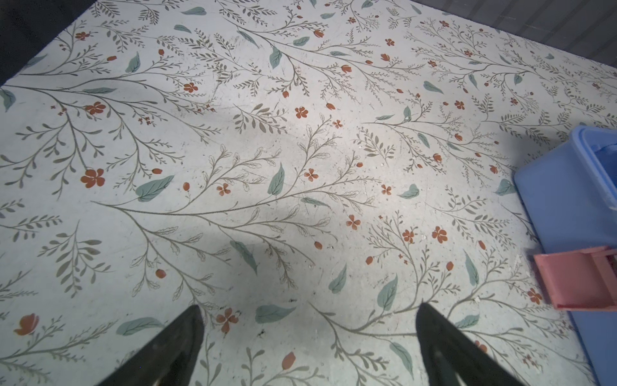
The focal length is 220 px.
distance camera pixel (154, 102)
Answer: 232 mm
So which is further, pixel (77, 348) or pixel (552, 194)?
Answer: pixel (552, 194)
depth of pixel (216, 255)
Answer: 183 mm
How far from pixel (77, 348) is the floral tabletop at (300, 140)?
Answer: 234 mm
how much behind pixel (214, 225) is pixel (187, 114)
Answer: 41 mm
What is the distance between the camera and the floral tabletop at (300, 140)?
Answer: 244 mm
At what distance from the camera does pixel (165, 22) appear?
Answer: 283 mm
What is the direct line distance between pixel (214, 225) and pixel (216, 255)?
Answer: 25 mm
